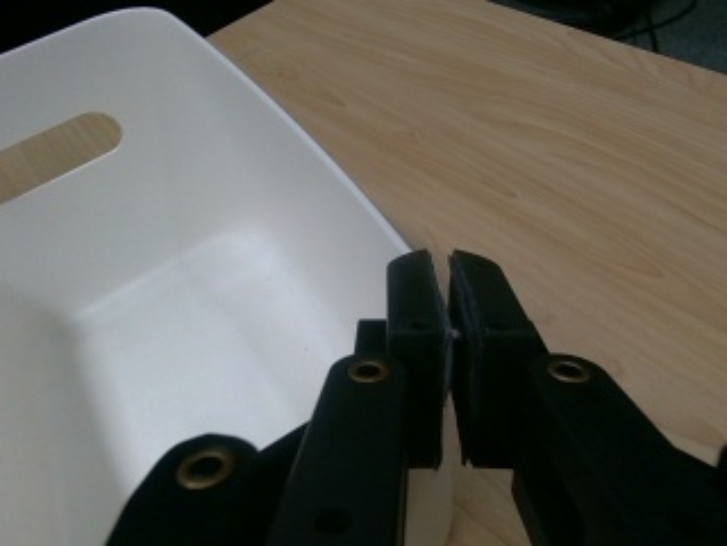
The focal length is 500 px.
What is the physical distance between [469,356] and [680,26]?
1.77 meters

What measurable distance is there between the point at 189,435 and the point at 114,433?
42mm

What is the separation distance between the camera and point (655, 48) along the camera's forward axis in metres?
1.35

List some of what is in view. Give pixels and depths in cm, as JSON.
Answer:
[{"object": "bin", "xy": [137, 283], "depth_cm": 31.7}]

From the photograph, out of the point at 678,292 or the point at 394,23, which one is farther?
the point at 394,23

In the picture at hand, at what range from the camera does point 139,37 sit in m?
0.25

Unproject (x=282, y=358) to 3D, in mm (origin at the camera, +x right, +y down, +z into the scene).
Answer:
(-43, 46, 267)

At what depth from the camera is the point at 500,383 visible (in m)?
0.08

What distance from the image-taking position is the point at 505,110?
1.213ft

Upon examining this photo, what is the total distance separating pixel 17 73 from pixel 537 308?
277 mm

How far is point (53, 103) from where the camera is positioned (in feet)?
0.81

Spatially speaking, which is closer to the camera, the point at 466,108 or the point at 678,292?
the point at 678,292

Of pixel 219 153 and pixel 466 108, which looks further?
pixel 466 108

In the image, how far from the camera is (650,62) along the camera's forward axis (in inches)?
14.60

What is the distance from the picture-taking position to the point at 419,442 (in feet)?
0.26

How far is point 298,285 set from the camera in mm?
290

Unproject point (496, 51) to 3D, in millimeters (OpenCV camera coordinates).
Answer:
(116, -193, 422)

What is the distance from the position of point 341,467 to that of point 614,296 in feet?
0.80
